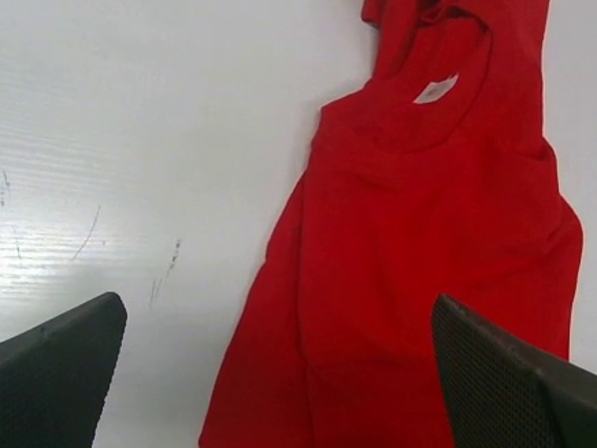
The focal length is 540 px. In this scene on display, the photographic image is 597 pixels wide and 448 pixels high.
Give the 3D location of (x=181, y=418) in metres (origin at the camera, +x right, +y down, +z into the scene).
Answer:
(-0.074, 0.123, 0.336)

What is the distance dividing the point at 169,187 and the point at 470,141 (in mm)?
240

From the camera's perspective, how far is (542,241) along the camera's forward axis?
42.6 centimetres

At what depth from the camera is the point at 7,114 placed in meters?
0.318

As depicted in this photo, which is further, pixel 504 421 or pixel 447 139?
pixel 447 139

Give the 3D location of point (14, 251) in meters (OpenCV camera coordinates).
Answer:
(-0.166, 0.016, 0.311)

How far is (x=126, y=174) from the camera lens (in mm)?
340

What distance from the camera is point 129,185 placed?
0.340 meters

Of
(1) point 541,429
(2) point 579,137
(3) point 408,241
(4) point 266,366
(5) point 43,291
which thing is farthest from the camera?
(2) point 579,137

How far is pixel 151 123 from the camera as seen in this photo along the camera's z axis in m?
0.350

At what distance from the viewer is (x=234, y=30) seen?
1.243 feet

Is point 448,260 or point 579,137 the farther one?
point 579,137

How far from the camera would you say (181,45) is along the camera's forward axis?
1.191 ft

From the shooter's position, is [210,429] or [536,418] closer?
[536,418]

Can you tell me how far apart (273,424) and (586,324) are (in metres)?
0.306

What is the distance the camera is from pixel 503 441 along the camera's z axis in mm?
95

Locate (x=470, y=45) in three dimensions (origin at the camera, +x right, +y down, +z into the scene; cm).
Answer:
(12.9, -13.3, 40.7)

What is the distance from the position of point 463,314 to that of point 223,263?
0.249m

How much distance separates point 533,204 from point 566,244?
2.02 inches

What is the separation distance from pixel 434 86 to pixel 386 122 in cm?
4.5

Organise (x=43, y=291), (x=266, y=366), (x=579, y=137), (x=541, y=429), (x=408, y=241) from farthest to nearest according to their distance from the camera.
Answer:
(x=579, y=137) → (x=408, y=241) → (x=266, y=366) → (x=43, y=291) → (x=541, y=429)

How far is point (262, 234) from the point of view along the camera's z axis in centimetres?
37.0

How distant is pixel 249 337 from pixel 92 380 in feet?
0.777
